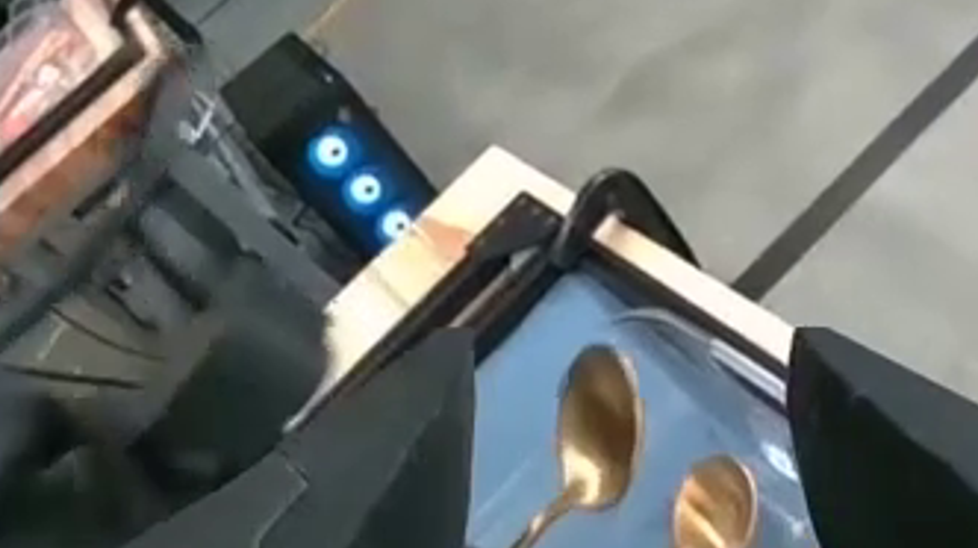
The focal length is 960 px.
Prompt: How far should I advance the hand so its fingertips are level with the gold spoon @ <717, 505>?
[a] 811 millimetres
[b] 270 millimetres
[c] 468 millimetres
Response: b

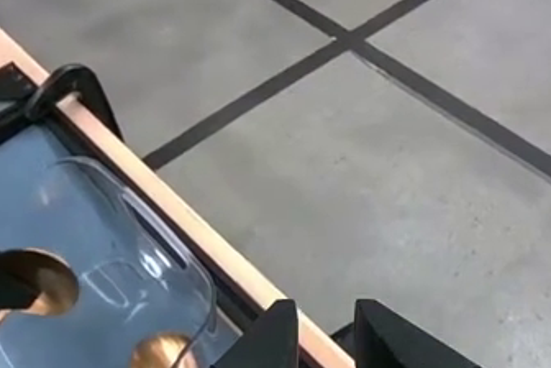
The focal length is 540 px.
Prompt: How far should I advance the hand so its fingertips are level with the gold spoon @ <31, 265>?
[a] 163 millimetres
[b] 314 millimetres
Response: a

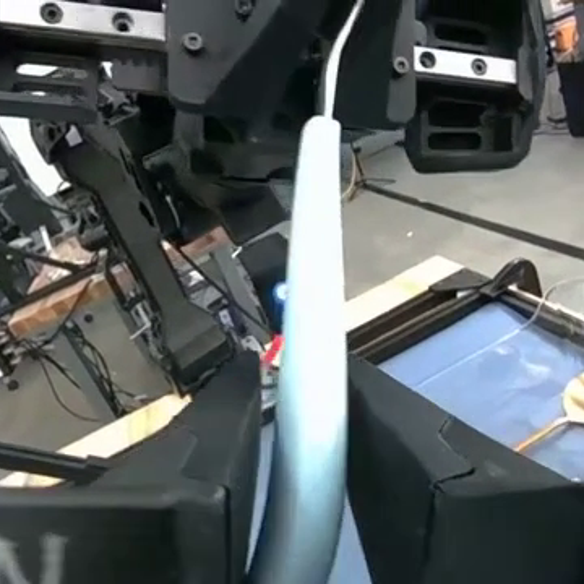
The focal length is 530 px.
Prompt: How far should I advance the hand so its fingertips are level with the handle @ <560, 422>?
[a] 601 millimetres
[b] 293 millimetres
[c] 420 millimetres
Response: b

